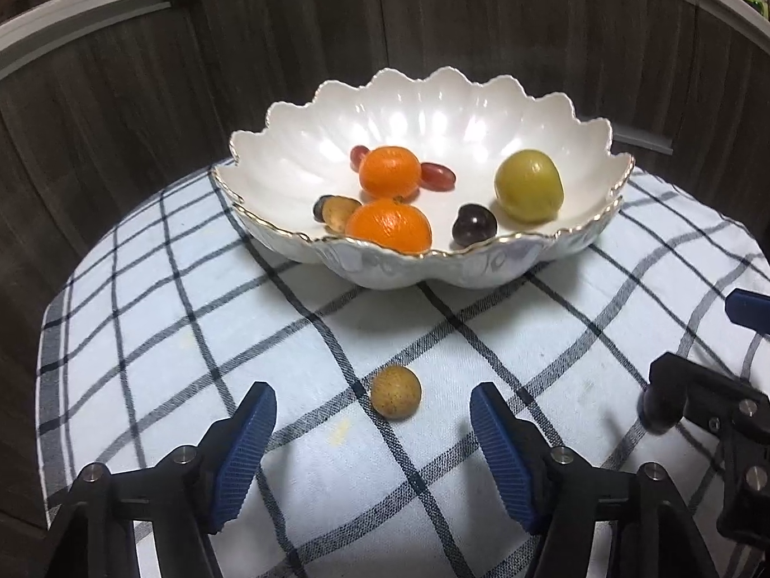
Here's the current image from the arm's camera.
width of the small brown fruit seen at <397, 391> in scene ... 2.2 cm
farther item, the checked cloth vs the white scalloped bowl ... the white scalloped bowl
